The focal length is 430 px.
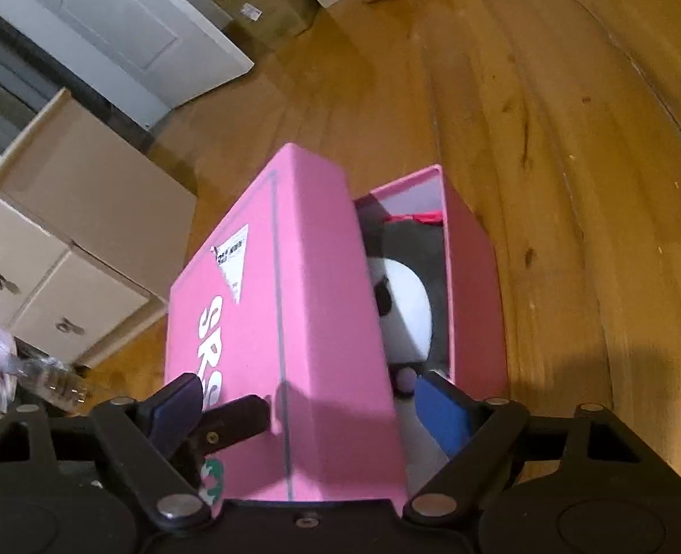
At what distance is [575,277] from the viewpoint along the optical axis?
11.85 inches

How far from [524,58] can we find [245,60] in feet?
3.02

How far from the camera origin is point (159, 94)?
1.57 metres

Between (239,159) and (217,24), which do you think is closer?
(239,159)

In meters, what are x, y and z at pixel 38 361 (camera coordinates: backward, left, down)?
(-0.519, 0.447, 0.127)

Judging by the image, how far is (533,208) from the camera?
1.179 feet

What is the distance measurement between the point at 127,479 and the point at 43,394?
0.62m

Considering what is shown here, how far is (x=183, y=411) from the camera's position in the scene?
0.11m

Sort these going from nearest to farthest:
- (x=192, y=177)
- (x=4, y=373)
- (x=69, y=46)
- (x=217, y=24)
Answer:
(x=4, y=373) → (x=192, y=177) → (x=217, y=24) → (x=69, y=46)

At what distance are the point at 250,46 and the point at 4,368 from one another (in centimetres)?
113.5

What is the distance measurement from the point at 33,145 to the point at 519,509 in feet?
2.42

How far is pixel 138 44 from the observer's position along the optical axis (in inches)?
49.01

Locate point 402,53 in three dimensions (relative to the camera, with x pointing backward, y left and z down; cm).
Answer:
(-67.2, -11.4, -38.6)

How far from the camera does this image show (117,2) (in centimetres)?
103.2

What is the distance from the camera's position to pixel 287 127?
78.0cm

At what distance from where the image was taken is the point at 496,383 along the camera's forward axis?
0.27m

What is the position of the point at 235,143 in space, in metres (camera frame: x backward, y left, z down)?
(-0.914, 0.231, -0.300)

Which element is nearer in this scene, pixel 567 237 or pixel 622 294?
pixel 622 294

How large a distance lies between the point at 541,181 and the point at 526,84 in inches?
6.35

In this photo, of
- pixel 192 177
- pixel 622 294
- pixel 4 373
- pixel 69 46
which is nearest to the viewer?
pixel 622 294

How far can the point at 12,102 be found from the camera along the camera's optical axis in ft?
6.19

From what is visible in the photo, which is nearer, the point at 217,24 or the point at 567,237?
the point at 567,237

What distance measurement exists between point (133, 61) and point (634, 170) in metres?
1.69
